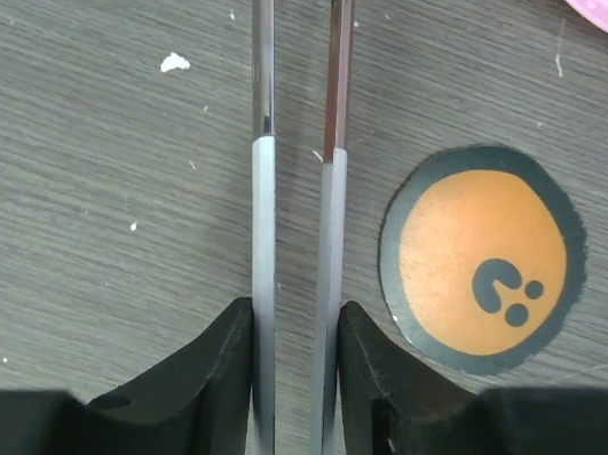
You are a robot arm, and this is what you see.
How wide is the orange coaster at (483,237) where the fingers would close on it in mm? 82 mm
